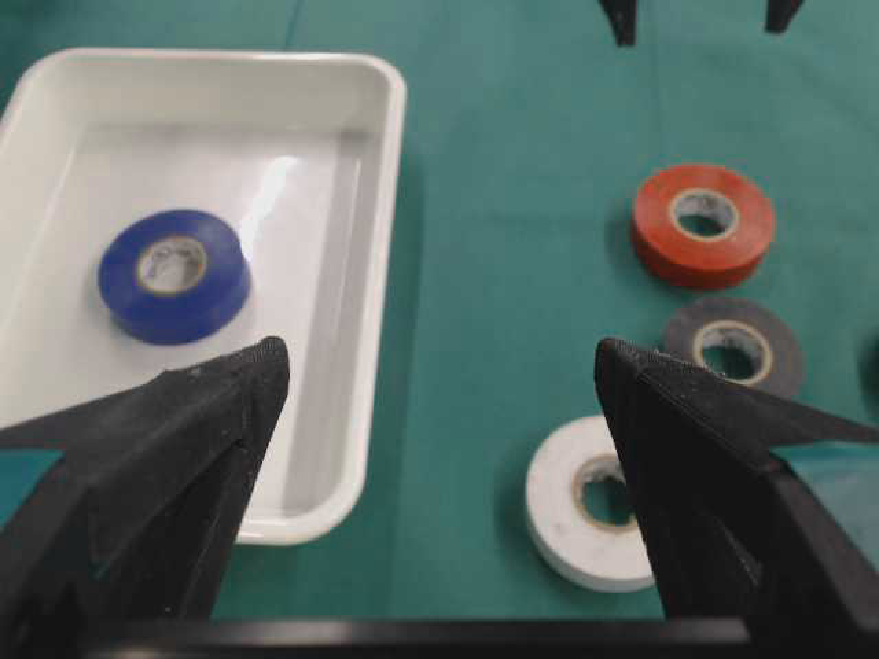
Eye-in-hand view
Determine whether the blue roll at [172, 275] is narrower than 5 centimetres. no
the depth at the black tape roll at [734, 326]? about 43.5 centimetres
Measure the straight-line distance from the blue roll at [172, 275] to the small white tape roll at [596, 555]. about 26.1 centimetres
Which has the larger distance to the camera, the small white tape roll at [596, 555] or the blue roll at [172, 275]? the blue roll
